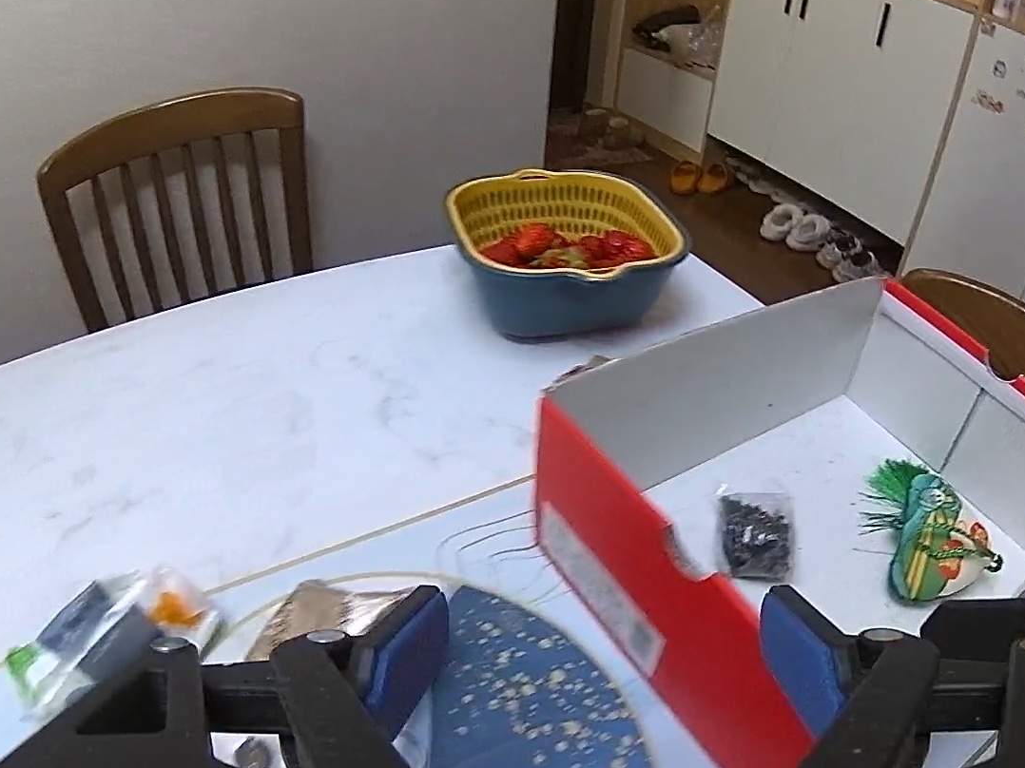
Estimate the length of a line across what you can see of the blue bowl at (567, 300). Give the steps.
Physical size ≈ 14.1 cm
Opposite edges: (480, 291), (668, 278)
Apparent size = √((668 − 480)² + (291 − 278)²) = 188 px
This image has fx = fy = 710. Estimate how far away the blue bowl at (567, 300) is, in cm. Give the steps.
Depth = focal length × physical size / apparent size = 710 × 14.1 / 188 = 53.2 cm
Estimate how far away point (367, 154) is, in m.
1.210
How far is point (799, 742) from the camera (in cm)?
25.2
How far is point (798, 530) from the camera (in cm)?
43.2
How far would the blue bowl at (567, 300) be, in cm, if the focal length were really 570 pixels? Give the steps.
Depth = focal length × physical size / apparent size = 570 × 14.1 / 188 = 42.8 cm
